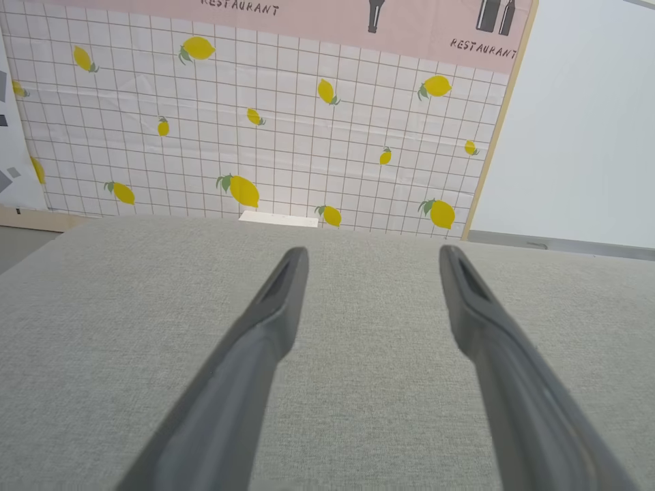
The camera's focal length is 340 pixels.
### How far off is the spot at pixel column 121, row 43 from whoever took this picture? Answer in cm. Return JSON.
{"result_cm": 81.3}

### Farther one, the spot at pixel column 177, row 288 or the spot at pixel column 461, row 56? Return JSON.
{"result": "spot at pixel column 461, row 56"}

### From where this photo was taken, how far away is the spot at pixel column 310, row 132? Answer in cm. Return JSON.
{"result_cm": 90.3}

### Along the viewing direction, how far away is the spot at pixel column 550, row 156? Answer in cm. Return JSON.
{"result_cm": 106.8}

